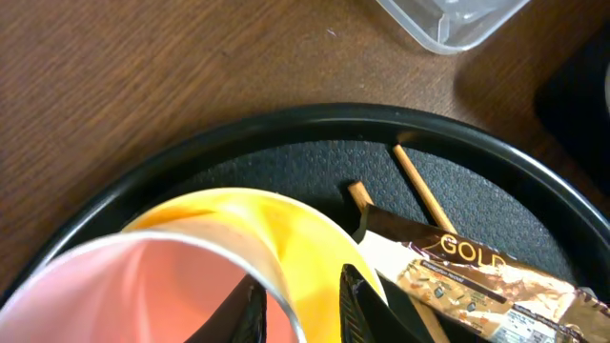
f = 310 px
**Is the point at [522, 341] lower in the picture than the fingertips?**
Yes.

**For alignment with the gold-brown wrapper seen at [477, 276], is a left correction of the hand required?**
no

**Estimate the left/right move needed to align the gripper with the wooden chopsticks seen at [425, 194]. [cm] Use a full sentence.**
Measured left/right from the fingertips, the wooden chopsticks seen at [425, 194] sit 6.4 centimeters right.

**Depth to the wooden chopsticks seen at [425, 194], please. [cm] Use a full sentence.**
The wooden chopsticks seen at [425, 194] lie at roughly 16.4 centimeters from the camera.

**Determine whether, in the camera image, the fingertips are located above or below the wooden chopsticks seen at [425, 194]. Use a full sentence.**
In the camera image, the fingertips are below the wooden chopsticks seen at [425, 194].

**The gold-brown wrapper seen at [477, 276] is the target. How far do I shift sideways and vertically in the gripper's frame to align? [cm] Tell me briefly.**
Move 7.6 centimeters right and 2.9 centimeters down.

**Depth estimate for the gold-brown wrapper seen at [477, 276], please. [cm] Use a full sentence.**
The gold-brown wrapper seen at [477, 276] has a depth from the camera of 13.5 centimeters.

